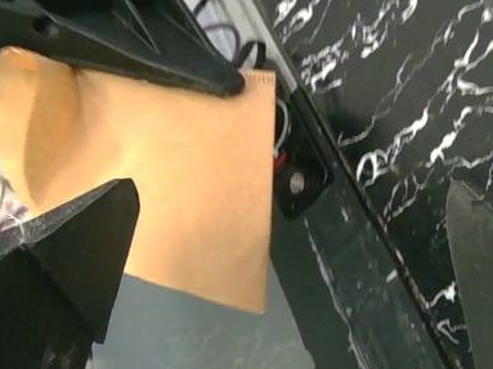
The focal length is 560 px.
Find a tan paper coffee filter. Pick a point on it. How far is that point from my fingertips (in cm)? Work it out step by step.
Where the fingertips would meet: at (286, 191), depth: about 14.9 cm
Tan paper coffee filter: at (81, 126), depth: about 20.5 cm
Forward = object depth - fingertip depth = 20.5 - 14.9 = 5.6 cm
Right of the fingertips: about -7.9 cm
Down from the fingertips: about -1.7 cm
Straight-line distance = sqrt(forward^2 + right^2 + down^2) = sqrt(5.6^2 + (-7.9)^2 + (-1.7)^2) = 9.8 cm
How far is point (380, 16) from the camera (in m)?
0.54
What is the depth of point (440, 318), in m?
0.41
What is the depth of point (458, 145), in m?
0.44
